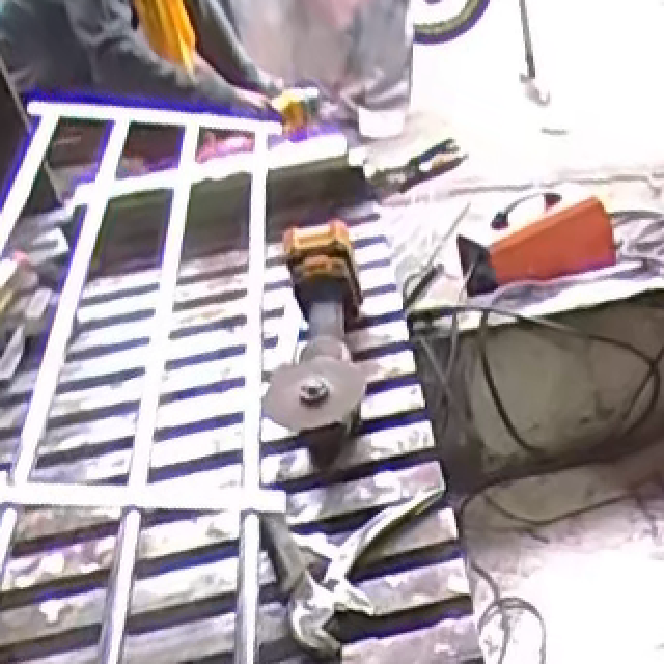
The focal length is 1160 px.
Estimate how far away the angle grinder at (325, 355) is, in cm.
126.1
